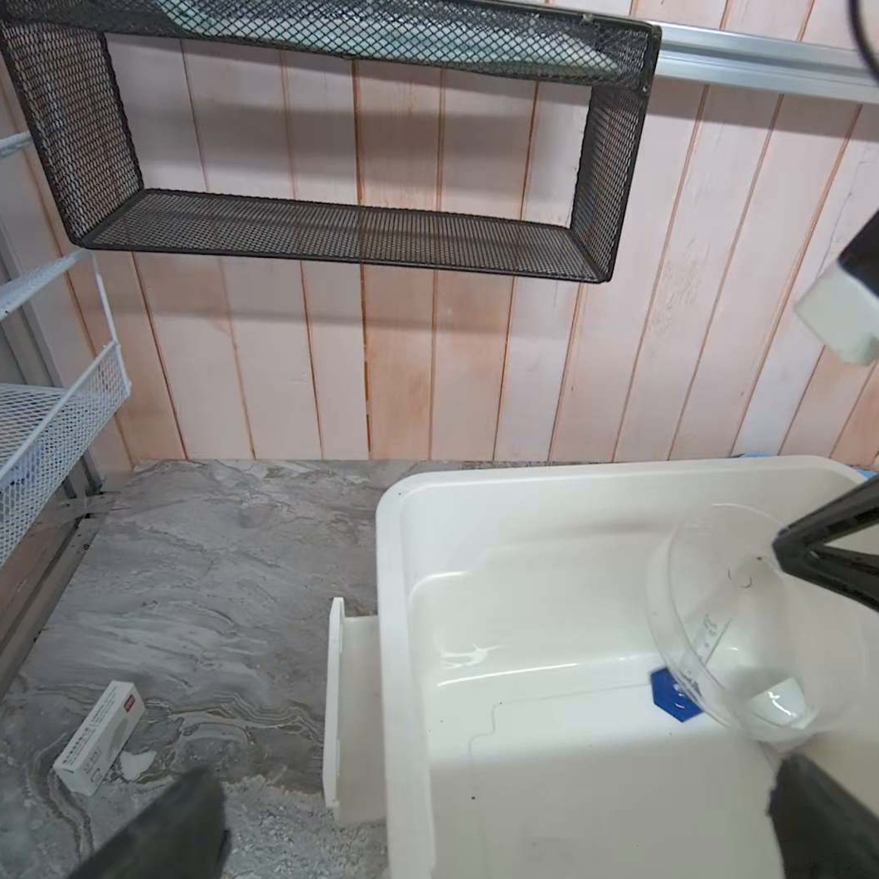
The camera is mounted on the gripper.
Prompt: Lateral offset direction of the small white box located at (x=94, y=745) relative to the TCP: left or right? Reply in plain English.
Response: The side of the gripper that the small white box located at (x=94, y=745) is on is the left.

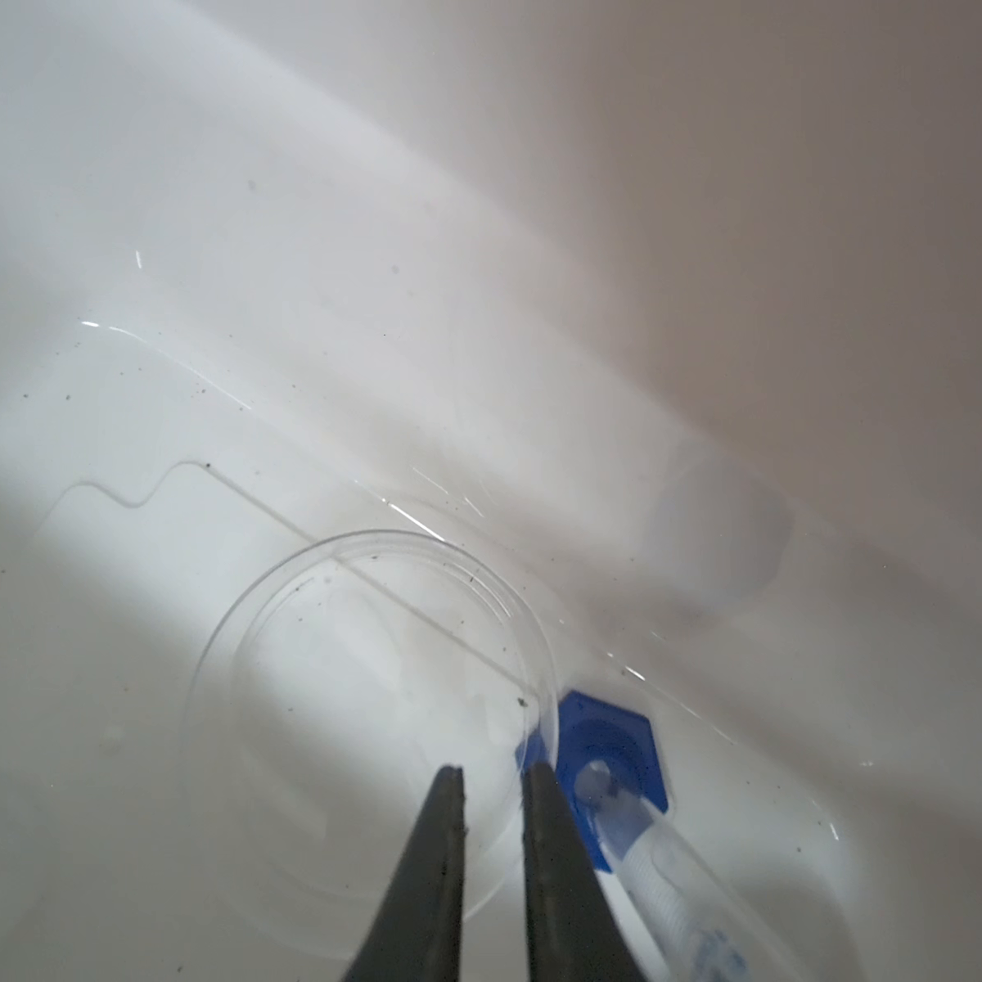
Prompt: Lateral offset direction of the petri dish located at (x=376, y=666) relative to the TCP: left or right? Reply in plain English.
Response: The side of the gripper that the petri dish located at (x=376, y=666) is on is the left.

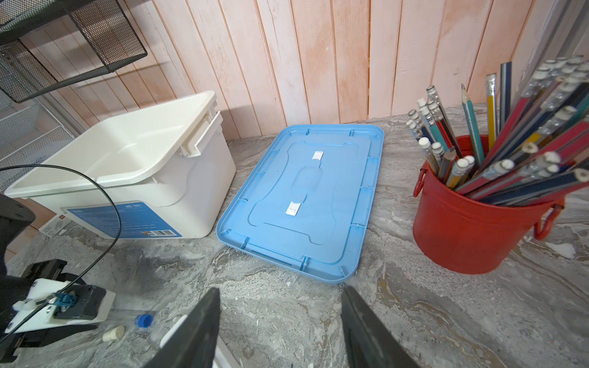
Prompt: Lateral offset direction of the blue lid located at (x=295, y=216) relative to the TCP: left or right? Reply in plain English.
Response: The side of the gripper that the blue lid located at (x=295, y=216) is on is the right.

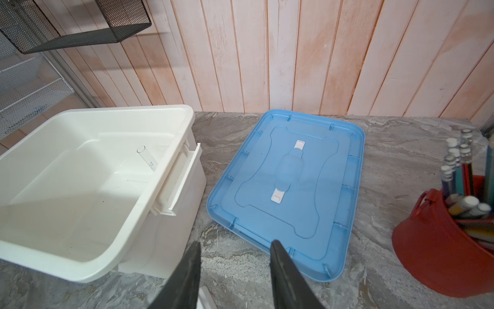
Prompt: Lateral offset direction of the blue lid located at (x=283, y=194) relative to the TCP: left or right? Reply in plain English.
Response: The side of the gripper that the blue lid located at (x=283, y=194) is on is the right.

